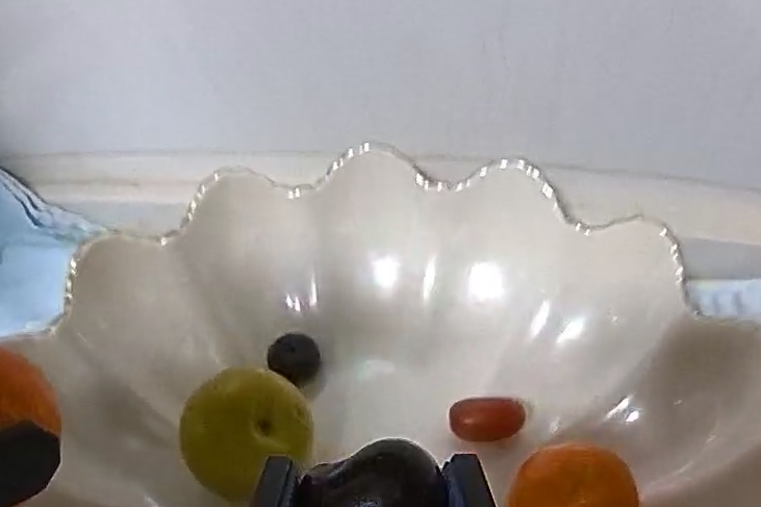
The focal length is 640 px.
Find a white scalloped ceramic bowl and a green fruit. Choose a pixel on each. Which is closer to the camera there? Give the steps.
White scalloped ceramic bowl: pixel (433, 295), depth ~ 26.8 cm
Green fruit: pixel (248, 417), depth ~ 20.8 cm
Depths: 20.8 < 26.8
Closer to the camera: green fruit
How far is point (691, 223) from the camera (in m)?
0.27
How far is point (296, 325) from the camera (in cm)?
27.6
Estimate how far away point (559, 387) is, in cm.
24.1
